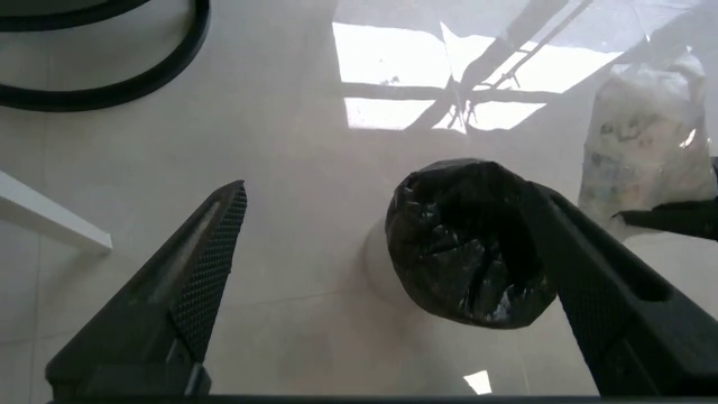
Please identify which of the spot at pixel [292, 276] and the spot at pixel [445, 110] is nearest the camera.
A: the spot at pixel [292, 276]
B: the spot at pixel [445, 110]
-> A
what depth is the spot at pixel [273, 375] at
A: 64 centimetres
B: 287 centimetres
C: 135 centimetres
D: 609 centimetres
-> A
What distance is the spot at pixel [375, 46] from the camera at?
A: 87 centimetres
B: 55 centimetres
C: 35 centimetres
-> A
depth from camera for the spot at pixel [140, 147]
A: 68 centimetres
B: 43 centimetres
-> A
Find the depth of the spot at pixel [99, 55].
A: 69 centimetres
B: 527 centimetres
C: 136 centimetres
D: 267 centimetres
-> A
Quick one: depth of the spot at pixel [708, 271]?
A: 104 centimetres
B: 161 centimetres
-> A
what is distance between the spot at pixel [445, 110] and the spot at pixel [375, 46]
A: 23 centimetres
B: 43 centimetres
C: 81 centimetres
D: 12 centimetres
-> A
